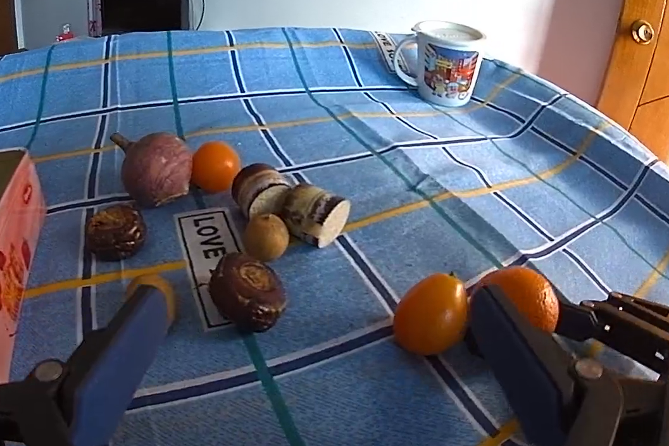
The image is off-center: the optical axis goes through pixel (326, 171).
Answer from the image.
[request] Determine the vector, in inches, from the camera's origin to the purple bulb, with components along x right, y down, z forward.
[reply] (-3.9, -0.3, 8.7)
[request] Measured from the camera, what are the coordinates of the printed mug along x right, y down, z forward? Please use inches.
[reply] (6.3, -5.7, 17.5)
